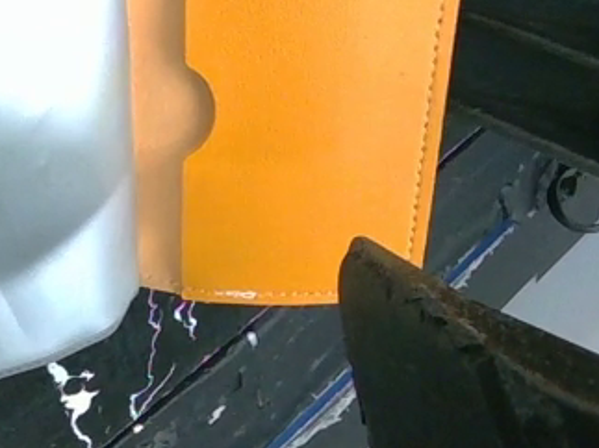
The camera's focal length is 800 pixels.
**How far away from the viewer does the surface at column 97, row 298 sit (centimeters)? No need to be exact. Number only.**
18

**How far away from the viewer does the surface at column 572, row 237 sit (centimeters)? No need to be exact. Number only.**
46

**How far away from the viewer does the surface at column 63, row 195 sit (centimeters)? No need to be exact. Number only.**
16

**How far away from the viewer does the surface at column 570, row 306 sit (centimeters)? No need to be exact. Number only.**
51

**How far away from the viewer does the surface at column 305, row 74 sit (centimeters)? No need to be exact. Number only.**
17

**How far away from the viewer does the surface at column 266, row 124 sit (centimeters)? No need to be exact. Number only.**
18

